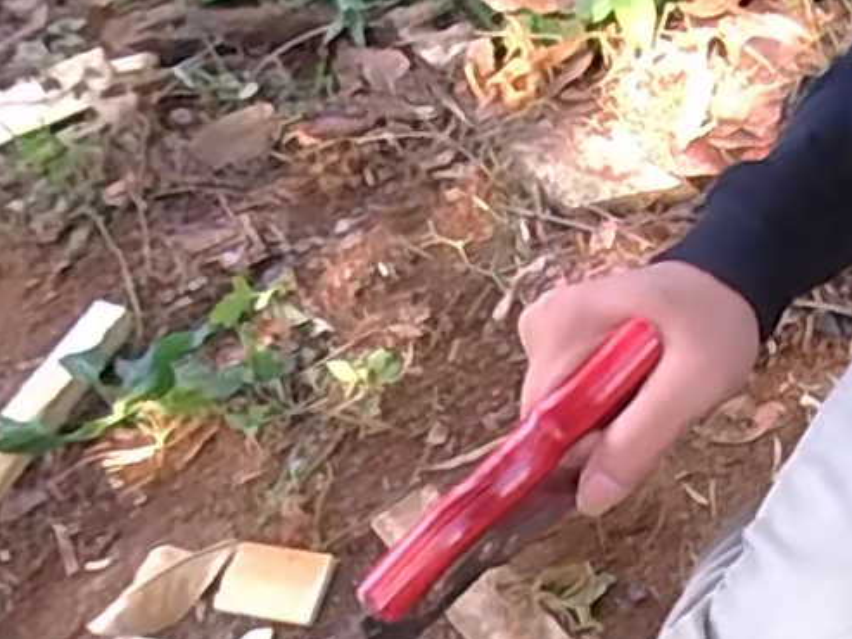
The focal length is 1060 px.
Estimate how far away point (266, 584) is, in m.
0.692
